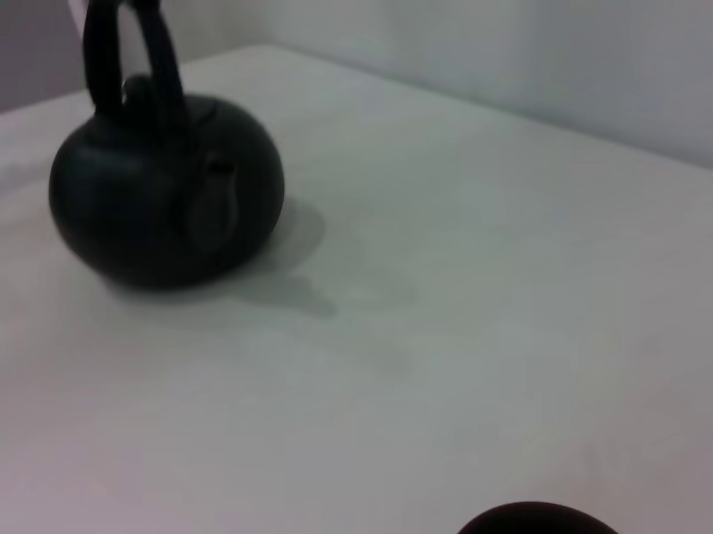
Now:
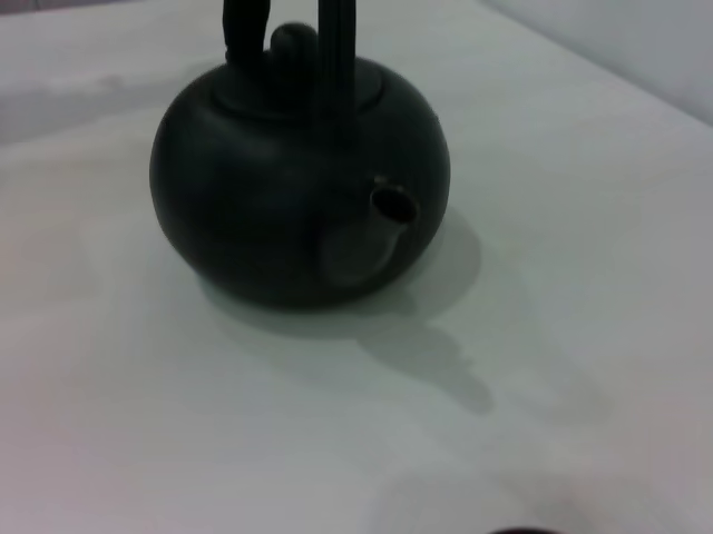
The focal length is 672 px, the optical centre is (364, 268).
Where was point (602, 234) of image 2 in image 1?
[412, 193]
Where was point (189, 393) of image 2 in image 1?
[111, 355]
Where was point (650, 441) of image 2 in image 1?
[444, 305]
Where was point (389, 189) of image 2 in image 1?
[217, 161]
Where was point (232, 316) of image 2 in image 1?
[137, 303]
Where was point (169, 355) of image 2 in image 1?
[91, 337]
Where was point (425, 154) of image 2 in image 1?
[254, 149]
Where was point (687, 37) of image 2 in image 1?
[459, 46]
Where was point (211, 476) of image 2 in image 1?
[136, 398]
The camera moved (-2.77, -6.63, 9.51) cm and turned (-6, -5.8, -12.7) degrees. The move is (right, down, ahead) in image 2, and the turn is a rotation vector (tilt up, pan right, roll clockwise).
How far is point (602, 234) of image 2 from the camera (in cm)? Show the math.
In image 1: (412, 193)
Lens distortion: small
With the camera's turn undone = (412, 193) rotated by (6, 5.8, 12.7) degrees = (506, 140)
Parallax in x = 506 - 602 = -96 px
Pixels from centre = 506 - 364 = 142 px
Depth = (focal length × move right - pixels from centre × move ahead) / parallax = (672 × (-2.77) - 142 × 9.51) / (-96) = (-1861.44 - 1350.42) / (-96) = -3211.86 / (-96) = 33.5 cm
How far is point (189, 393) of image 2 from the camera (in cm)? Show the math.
In image 1: (111, 355)
Lens distortion: small
With the camera's turn undone = (111, 355) rotated by (6, 5.8, 12.7) degrees = (182, 235)
Parallax in y = 235 - 393 = -158 px
Pixels from centre = 235 - 268 = -33 px
Depth = (focal length × move down - pixels from centre × move ahead) / parallax = (672 × (-6.63) - (-33) × 9.51) / (-158) = (-4455.36 - (-313.83)) / (-158) = -4141.53 / (-158) = 26.2 cm
